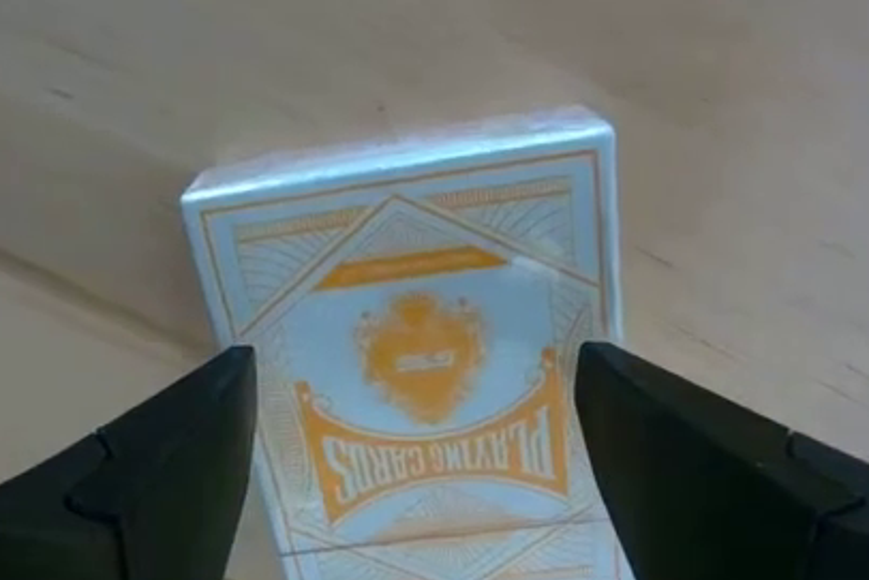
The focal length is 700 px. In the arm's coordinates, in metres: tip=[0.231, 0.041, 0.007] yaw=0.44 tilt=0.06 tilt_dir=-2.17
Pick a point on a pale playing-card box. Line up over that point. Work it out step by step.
Pale playing-card box: at (407, 375)
Where the gripper would land: (422, 355)
Gap right in the picture ~ -0.003 m
Gap up in the picture ~ -0.003 m
Picture right, in the arm's axes = (cos(yaw), sin(yaw)) = (cos(0.44), sin(0.44)) = (0.905, 0.426)
Picture up, in the arm's axes = (-sin(yaw), cos(yaw)) = (-0.426, 0.905)
Move = gap right * picture right + gap up * picture up = -0.003 * (0.905, 0.426) + (-0.003) * (-0.426, 0.905) = (-0.001, -0.004) m
Goal = tip + move = (0.231, 0.041) + (-0.001, -0.004) = (0.230, 0.037) m
Length of the move = sqrt((-0.001)**2 + (-0.004)**2) = 0.004 m
Lined up before the move (within 0.02 m)? 0.004 < 0.02, so yes
